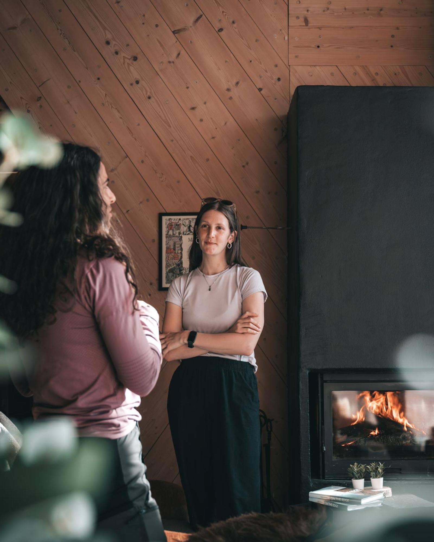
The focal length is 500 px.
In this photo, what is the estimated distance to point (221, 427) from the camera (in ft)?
7.06

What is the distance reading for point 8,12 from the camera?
11.0 feet

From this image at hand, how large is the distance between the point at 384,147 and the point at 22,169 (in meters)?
2.33

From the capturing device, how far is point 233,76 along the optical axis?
131 inches

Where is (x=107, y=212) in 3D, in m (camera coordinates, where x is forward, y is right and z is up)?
(1.16, -0.25, 0.14)

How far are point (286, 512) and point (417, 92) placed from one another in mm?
2457

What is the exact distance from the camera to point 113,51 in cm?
335

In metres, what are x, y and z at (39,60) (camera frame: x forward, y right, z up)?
(3.35, -1.19, 1.41)

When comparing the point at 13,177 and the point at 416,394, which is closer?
the point at 13,177

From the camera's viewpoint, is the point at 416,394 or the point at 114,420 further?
the point at 416,394

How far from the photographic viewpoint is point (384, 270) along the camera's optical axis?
2799mm

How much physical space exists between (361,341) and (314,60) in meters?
1.91

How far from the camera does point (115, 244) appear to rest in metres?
1.07

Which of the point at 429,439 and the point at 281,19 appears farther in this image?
the point at 281,19

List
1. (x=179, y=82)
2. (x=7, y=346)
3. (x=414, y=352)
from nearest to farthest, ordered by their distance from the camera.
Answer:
(x=7, y=346) → (x=414, y=352) → (x=179, y=82)

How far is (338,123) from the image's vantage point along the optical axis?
9.49 feet

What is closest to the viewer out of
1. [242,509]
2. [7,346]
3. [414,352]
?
[7,346]

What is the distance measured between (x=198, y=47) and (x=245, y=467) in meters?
2.65

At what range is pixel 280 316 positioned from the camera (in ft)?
10.5

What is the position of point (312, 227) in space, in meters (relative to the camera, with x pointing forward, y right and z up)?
(2.84, 0.54, 0.25)

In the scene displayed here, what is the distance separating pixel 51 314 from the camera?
1032mm

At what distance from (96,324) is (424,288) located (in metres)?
2.24

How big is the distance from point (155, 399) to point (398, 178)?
6.49 ft
